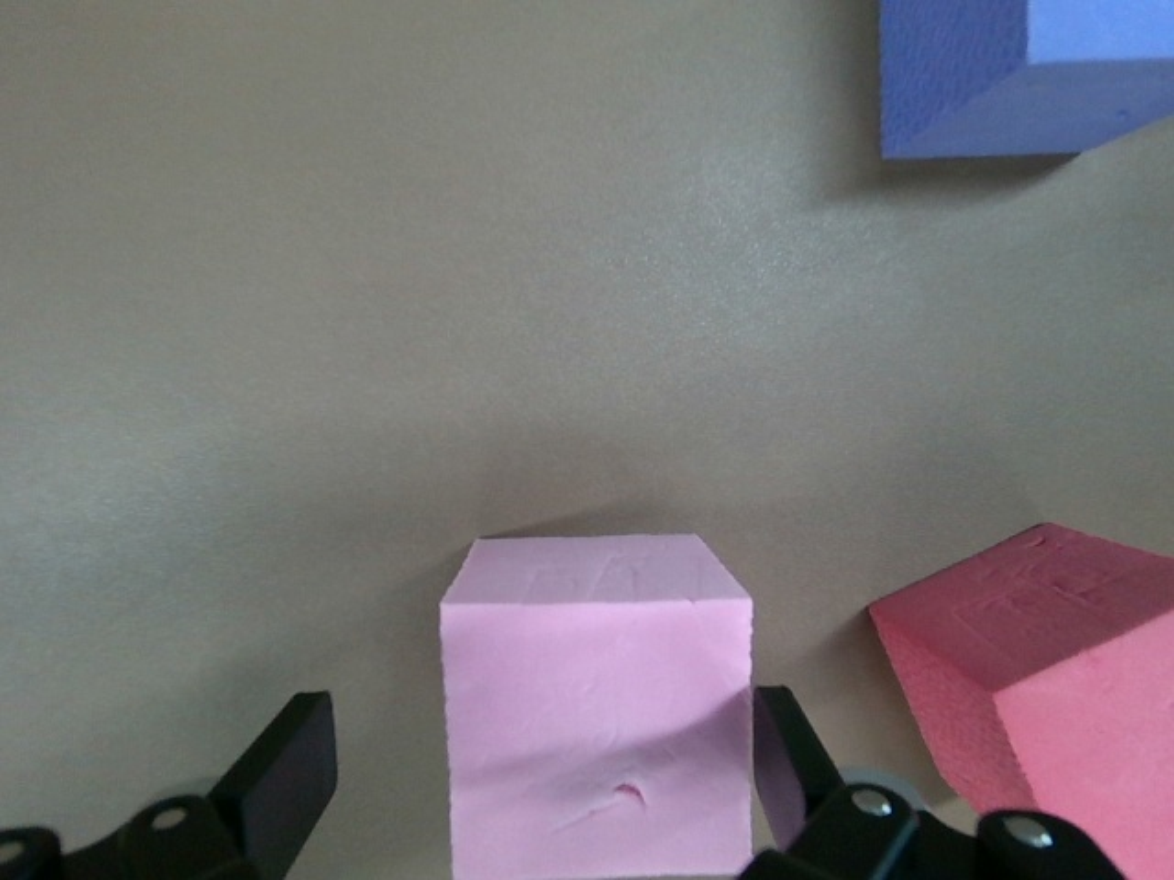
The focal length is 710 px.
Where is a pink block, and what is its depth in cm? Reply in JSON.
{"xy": [597, 651], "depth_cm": 14.2}
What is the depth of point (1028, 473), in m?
0.206
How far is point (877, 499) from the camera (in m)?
0.203
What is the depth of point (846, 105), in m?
0.194
